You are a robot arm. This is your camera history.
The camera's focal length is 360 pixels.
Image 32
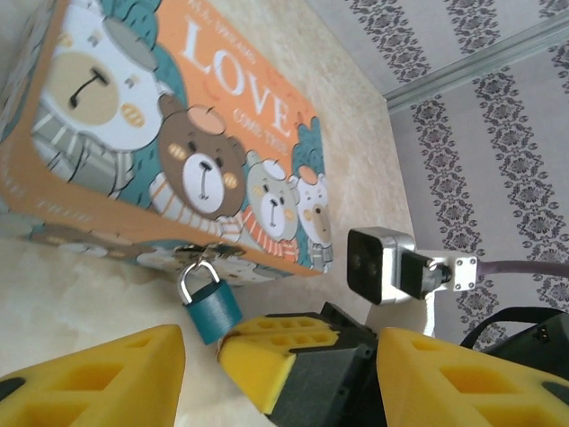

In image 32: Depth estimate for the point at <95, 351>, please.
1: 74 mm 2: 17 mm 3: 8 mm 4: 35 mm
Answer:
1
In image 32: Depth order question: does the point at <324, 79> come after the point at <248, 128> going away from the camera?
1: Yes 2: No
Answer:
1
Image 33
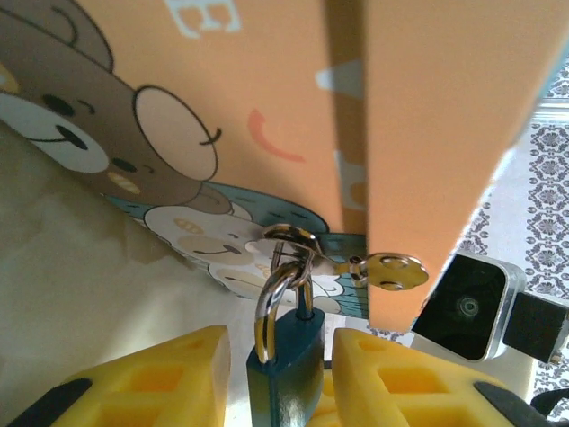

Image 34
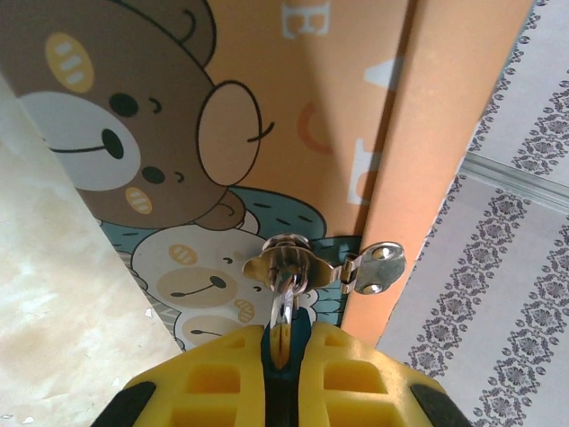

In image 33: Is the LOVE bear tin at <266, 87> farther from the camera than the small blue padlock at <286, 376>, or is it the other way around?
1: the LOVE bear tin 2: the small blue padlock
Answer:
2
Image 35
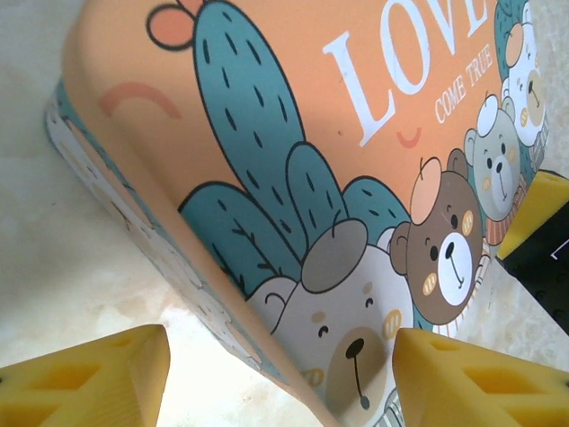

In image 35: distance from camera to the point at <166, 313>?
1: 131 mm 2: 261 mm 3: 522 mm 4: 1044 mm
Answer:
1
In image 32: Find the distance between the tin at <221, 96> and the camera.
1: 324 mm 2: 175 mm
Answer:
2
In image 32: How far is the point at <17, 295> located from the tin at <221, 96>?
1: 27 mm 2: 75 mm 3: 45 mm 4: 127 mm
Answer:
4
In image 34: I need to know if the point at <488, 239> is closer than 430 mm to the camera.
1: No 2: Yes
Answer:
1
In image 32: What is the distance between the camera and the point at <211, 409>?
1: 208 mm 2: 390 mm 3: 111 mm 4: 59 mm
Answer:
1
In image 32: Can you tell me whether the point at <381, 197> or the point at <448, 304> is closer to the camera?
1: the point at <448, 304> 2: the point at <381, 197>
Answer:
2
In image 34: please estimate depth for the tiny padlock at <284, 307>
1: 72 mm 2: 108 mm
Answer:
1
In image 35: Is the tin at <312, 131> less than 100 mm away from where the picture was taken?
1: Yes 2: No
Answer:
1
